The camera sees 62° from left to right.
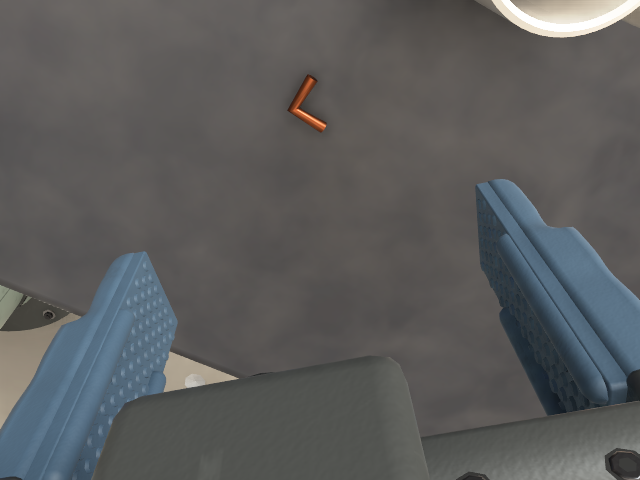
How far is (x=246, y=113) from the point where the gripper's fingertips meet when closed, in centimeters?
13.3

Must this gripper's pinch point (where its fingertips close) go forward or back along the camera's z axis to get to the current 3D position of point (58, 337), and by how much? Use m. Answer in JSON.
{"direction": "back", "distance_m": 0.033}

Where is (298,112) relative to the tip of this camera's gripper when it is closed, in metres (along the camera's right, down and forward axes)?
(-0.009, -0.068, 0.103)

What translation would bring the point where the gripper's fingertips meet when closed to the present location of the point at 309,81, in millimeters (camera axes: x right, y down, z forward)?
(-4, -81, 95)

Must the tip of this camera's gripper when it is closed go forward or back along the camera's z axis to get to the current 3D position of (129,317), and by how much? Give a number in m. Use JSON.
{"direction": "back", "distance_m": 0.028}

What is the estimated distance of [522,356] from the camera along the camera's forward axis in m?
0.123

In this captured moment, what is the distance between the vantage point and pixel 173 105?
0.862ft

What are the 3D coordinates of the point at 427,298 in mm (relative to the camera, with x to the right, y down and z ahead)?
(67, 36, 331)

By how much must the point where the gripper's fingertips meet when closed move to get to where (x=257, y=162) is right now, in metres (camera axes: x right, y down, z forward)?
(-0.032, -0.046, 0.122)

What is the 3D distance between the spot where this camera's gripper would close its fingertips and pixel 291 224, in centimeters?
14.3

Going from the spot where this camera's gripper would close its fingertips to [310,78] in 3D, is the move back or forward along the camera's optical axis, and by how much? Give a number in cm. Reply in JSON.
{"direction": "forward", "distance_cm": 9.5}

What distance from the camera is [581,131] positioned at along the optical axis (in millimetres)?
277

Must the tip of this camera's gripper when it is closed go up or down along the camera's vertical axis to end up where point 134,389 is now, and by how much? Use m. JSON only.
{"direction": "down", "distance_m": 0.031}

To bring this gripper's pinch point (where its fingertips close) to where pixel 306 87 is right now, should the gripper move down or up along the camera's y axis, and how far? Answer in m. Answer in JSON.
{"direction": "up", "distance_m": 0.078}

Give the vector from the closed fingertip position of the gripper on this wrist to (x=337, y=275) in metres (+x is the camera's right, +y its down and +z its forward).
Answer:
(0.012, 0.016, 0.161)

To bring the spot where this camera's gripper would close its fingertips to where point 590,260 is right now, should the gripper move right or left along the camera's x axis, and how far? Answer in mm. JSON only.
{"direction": "right", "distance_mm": 56}

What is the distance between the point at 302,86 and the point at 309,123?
0.060 feet

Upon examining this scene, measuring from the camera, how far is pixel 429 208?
0.298 meters
